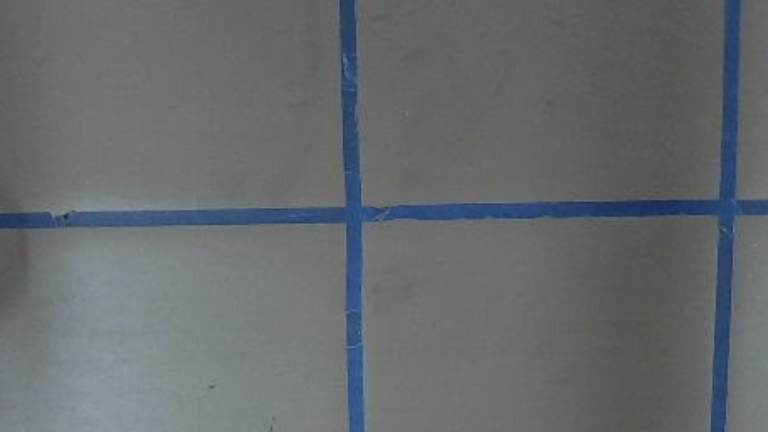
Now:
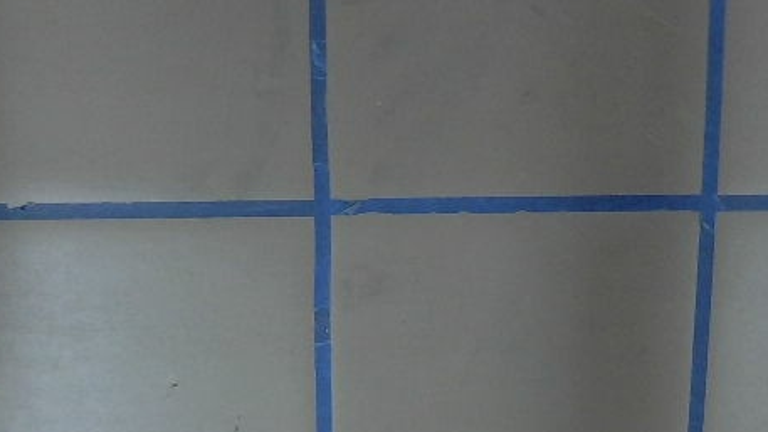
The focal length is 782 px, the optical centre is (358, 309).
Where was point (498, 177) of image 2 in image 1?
[523, 184]
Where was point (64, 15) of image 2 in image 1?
[107, 33]
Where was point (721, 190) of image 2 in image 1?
[739, 195]
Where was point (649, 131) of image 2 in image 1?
[669, 139]
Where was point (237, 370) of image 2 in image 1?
[272, 372]
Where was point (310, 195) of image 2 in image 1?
[342, 203]
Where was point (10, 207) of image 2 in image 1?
[54, 216]
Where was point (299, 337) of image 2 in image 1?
[332, 339]
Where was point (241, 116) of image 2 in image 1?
[276, 128]
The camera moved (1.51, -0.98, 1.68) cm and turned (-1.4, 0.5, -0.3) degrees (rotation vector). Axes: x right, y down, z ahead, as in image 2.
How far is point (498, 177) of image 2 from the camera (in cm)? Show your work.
Match in image 1: (523, 184)
Lens distortion: small
With the camera's turn undone = (523, 184) rotated by (1.4, -0.5, 0.3) degrees = (517, 165)
Disparity in x = 517 - 498 = 19 px
Pixels from centre = 517 - 358 = 159 px
Depth = (focal length * move right - pixels from centre * move ahead) / disparity = (782 * 1.51 - 159 * 1.68) / 19 = (1180.82 - 267.12) / 19 = 913.7 / 19 = 48.1 cm
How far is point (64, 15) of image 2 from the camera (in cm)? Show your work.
Match in image 1: (107, 33)
Lens distortion: small
With the camera's turn undone = (107, 33) rotated by (1.4, -0.5, 0.3) degrees = (99, 9)
Disparity in x = 99 - 64 = 35 px
Pixels from centre = 99 - 358 = -259 px
Depth = (focal length * move right - pixels from centre * move ahead) / disparity = (782 * 1.51 - (-259) * 1.68) / 35 = (1180.82 - (-435.12)) / 35 = 1615.94 / 35 = 46.2 cm
